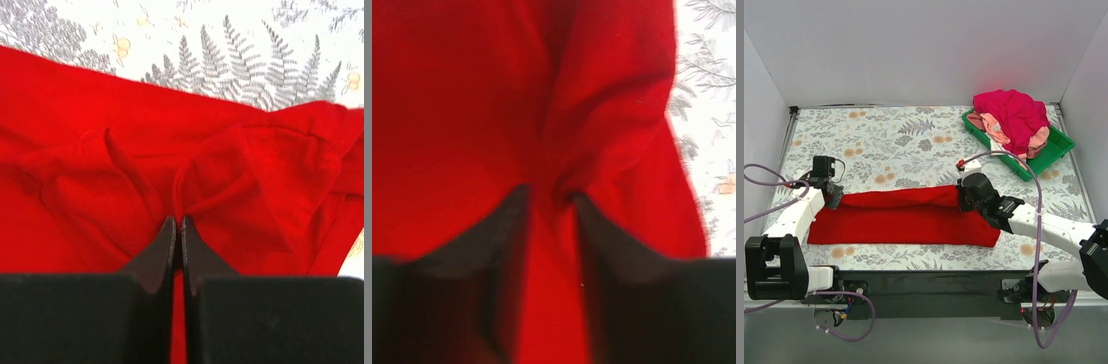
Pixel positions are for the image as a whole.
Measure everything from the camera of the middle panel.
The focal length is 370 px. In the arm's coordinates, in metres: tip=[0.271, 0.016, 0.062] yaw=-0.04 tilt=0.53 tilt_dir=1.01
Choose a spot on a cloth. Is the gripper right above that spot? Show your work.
Cloth: at (447, 90)
Going straight down, the gripper lands at: (526, 152)
Offset right in the picture ≈ -0.034 m
Offset up in the picture ≈ 0.034 m
Picture right, in the arm's axes = (cos(yaw), sin(yaw)) = (cos(-0.04), sin(-0.04)) = (0.999, -0.040)
Picture up, in the arm's axes = (-sin(yaw), cos(yaw)) = (0.040, 0.999)
Move = offset right × picture right + offset up × picture up = -0.034 × (0.999, -0.040) + 0.034 × (0.040, 0.999) = (-0.033, 0.035) m
Goal = tip + move = (0.271, 0.016) + (-0.033, 0.035) = (0.238, 0.051) m
Length of the move = √((-0.033)² + 0.035²) = 0.048 m
Lined up (within 0.02 m)? 0.048 ≥ 0.02, so no
